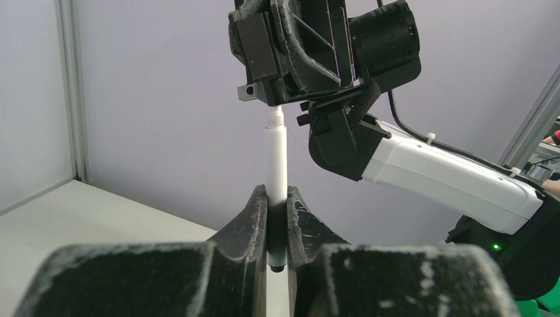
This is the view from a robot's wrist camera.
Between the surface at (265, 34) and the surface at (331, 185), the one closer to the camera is the surface at (265, 34).
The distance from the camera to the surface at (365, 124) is 27.1cm.
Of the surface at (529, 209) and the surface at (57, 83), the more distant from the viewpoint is the surface at (57, 83).
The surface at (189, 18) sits 61.6cm from the camera.
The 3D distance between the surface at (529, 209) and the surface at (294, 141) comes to 45.5cm.
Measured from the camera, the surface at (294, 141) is 67.1cm away.
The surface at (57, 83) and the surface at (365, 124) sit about 77.9cm from each other.
